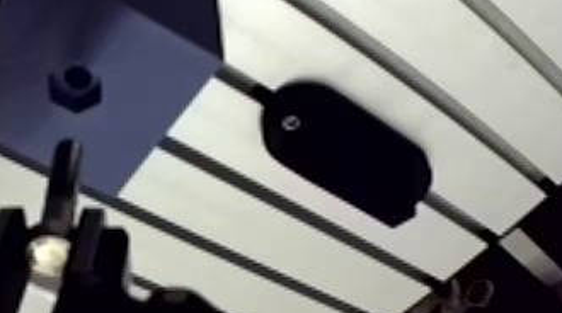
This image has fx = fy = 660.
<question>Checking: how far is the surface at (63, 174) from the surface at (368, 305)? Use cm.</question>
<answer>Roughly 28.8 centimetres.</answer>
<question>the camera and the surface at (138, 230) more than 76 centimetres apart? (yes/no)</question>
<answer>no</answer>
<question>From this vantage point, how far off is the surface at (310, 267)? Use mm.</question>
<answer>The depth is 394 millimetres.</answer>
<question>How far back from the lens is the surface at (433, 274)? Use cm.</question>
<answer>It's about 41.1 centimetres away.</answer>
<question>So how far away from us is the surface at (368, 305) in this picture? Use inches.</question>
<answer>Roughly 16.7 inches from the viewpoint.</answer>
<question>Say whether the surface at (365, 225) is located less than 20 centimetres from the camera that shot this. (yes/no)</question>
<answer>no</answer>
